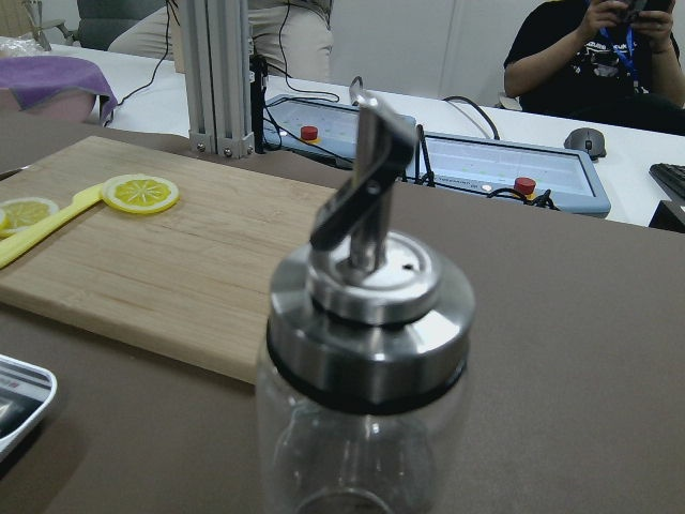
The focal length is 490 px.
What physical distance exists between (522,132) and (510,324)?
0.749 meters

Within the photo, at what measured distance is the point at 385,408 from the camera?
124mm

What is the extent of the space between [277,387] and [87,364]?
223 millimetres

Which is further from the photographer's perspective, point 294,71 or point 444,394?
point 294,71

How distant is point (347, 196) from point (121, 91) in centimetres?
111.1

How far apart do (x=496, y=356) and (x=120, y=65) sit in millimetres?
1216

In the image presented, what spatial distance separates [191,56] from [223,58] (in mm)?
36

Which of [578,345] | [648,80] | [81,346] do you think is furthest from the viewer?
[648,80]

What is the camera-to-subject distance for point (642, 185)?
830mm

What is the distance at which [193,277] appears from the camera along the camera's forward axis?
356mm

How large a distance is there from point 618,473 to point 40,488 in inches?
11.73

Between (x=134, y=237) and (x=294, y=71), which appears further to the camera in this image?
(x=294, y=71)

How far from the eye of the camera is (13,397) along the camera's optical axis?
10.08 inches

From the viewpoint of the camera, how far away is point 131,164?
0.501m

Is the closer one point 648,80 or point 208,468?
point 208,468

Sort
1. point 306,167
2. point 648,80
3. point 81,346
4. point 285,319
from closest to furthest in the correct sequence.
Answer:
1. point 285,319
2. point 81,346
3. point 306,167
4. point 648,80

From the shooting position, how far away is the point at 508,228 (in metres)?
0.477

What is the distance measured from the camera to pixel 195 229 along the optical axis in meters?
0.408

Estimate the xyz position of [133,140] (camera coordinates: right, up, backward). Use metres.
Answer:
(-0.246, 0.134, -0.578)

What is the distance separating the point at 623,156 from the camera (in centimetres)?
93.3

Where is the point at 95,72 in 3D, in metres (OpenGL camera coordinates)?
(-0.421, 0.311, -0.838)

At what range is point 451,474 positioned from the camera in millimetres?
261

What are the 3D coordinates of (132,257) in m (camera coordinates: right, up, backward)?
(-0.159, -0.002, -0.372)
